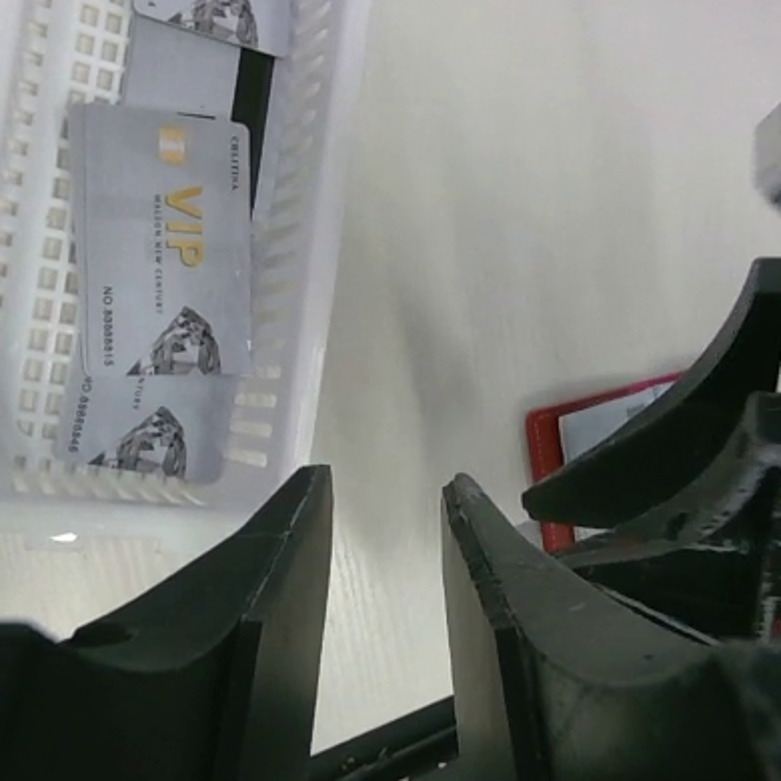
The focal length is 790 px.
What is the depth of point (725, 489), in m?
0.186
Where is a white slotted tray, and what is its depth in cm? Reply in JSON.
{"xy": [57, 21], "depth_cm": 24.3}
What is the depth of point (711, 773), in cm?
3.3
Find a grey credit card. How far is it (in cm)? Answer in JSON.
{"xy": [163, 195], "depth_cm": 25.3}
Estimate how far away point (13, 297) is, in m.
0.237
